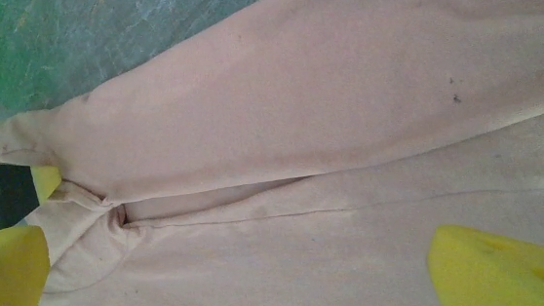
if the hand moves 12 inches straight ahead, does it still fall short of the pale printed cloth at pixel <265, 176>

no

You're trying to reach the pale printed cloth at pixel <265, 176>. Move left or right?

right

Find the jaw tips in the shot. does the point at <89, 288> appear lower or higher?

lower

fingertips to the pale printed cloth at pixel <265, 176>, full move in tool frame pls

right 0.7 inches; down 3.0 inches; forward 5.0 inches

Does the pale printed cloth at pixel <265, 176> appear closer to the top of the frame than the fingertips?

yes

